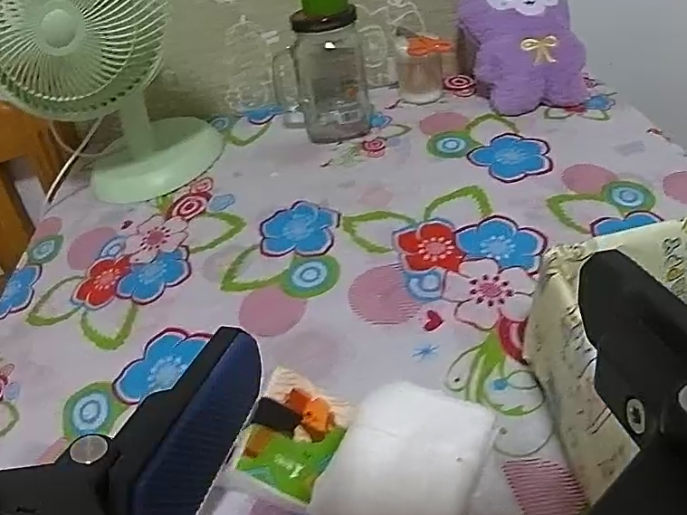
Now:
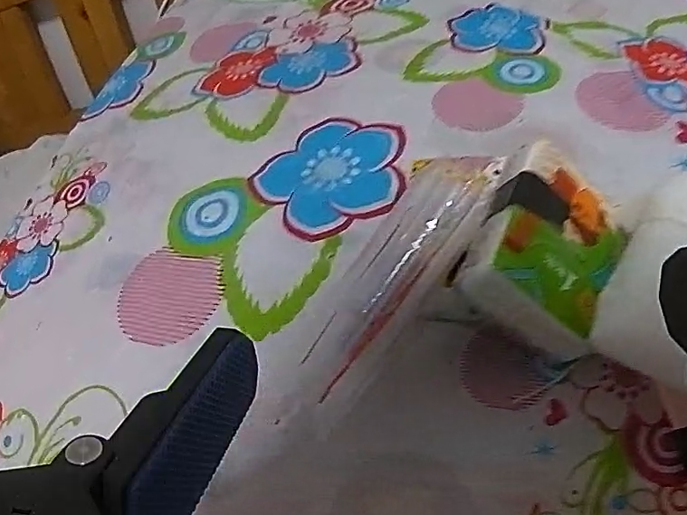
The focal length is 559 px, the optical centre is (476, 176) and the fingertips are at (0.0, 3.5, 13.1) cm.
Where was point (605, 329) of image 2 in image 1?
[319, 504]
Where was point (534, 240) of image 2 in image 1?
[267, 446]
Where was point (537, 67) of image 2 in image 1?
[322, 269]
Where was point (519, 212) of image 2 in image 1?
[256, 428]
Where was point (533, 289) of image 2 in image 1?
[268, 480]
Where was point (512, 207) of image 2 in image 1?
[252, 425]
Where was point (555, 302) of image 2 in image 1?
[287, 486]
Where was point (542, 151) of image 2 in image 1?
[279, 378]
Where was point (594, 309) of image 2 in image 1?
[312, 491]
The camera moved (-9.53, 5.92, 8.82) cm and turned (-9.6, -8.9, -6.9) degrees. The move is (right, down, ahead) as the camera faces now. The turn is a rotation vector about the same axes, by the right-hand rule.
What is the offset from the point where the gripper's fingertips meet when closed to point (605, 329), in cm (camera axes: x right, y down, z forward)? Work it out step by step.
In image 1: (319, 504)
Lens distortion: too large to triangulate
Depth by eye: about 16.9 cm
Right of the camera: about 4.1 cm
Down from the camera: about 4.8 cm
From the fingertips = (right, down, depth) - fingertips = (4.1, 4.8, 16.9) - (0.0, 3.5, 13.1) = (4.1, 1.3, 3.8) cm
Would closing now pinch that exact spot? no
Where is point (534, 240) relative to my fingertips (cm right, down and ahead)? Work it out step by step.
In image 1: (267, 446)
Lens distortion: too large to triangulate
Depth by eye: about 18.2 cm
Right of the camera = (x - centre x) * depth / focal length = (534 - 476) * 18.2 / 559 = 1.9 cm
Down from the camera = (y - centre y) * depth / focal length = (240 - 176) * 18.2 / 559 = 2.1 cm
From the fingertips = (right, down, depth) - fingertips = (1.9, 2.1, 18.2) - (0.0, 3.5, 13.1) = (1.9, -1.4, 5.1) cm
Would closing now pinch that exact spot? no
